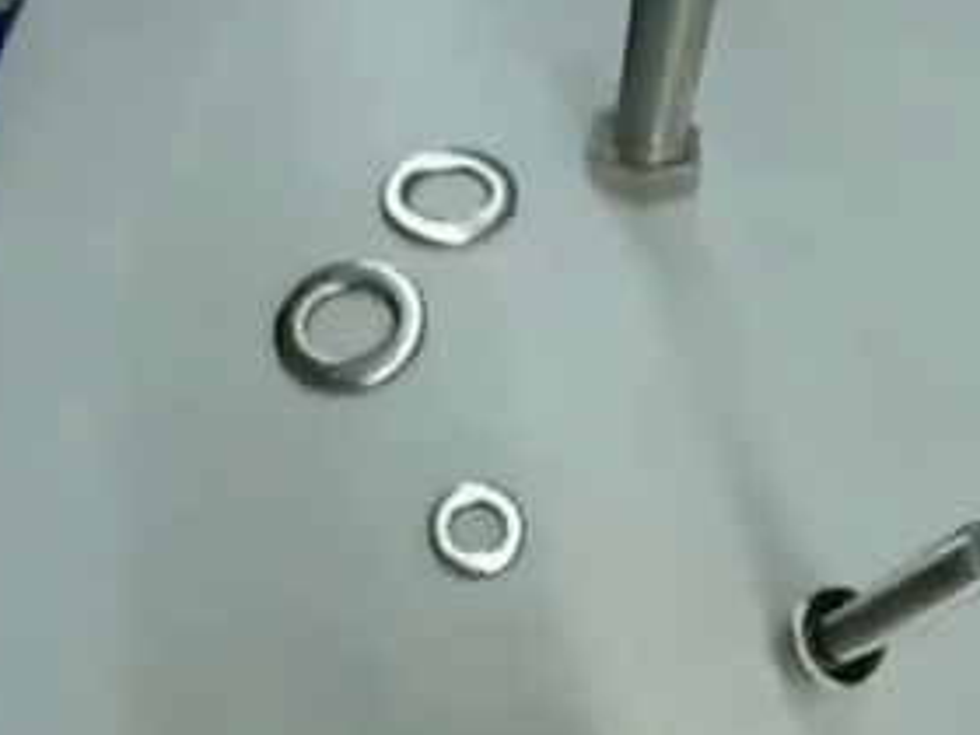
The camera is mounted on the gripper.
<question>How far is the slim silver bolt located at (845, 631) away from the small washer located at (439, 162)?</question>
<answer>158 mm</answer>
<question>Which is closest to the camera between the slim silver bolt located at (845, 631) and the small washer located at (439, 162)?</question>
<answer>the slim silver bolt</answer>
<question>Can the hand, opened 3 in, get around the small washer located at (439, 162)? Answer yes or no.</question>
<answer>yes</answer>
